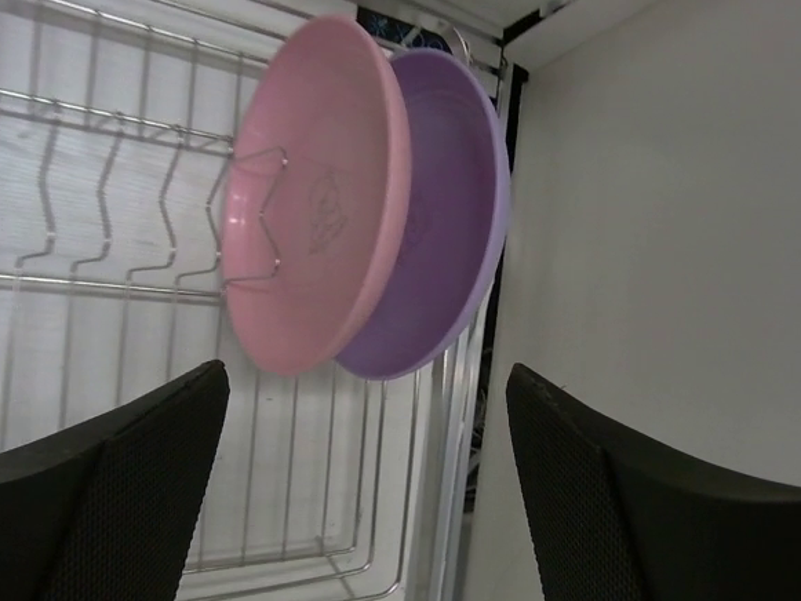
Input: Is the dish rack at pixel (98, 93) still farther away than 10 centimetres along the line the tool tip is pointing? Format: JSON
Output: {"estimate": true}
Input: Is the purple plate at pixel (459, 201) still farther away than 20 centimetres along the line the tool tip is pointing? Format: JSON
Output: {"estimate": false}
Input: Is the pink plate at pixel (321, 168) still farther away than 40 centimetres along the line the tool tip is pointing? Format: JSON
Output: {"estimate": false}
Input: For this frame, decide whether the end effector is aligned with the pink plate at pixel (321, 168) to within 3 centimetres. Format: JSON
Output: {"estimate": false}
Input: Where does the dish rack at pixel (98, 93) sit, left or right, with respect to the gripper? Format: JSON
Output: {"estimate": "left"}
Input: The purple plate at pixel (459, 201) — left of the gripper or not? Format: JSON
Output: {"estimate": false}
